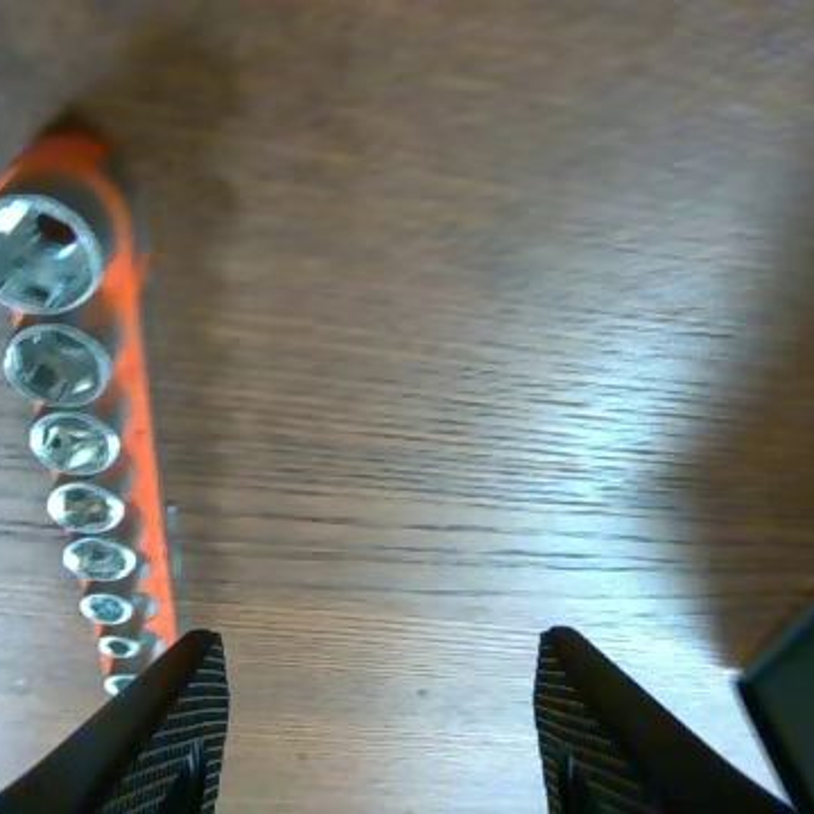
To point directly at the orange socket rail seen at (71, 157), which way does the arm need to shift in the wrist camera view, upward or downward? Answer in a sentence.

From the wrist cam's viewpoint, getting the tool on the orange socket rail seen at (71, 157) means going up.

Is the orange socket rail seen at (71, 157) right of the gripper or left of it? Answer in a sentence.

The lateral correction needed for the orange socket rail seen at (71, 157) is to the left.

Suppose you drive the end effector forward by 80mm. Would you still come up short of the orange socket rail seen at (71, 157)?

no

